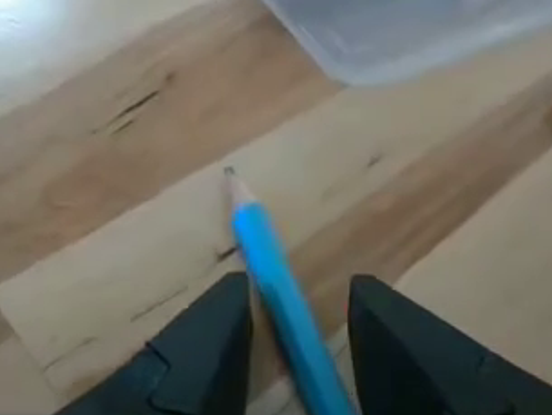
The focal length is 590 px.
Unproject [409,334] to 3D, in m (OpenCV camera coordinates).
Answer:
(0.018, 0.017, 0.081)

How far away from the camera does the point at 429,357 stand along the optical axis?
74 mm

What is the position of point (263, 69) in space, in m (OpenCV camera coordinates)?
(-0.003, -0.030, 0.130)

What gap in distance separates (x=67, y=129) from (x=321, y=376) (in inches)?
2.59

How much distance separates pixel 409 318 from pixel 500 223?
4.3cm

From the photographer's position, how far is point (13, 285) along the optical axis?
0.094 metres

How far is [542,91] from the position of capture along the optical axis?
0.142 metres

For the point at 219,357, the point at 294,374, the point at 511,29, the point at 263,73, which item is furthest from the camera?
the point at 511,29

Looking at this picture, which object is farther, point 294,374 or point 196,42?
point 196,42

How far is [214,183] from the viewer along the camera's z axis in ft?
0.366

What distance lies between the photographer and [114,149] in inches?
4.39

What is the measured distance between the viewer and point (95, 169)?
108 mm

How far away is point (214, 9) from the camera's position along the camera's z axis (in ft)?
0.450

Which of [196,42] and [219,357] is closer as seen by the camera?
[219,357]

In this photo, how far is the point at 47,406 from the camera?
8.5cm

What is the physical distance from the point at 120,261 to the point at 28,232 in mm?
17

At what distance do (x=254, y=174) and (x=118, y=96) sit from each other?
3.2cm

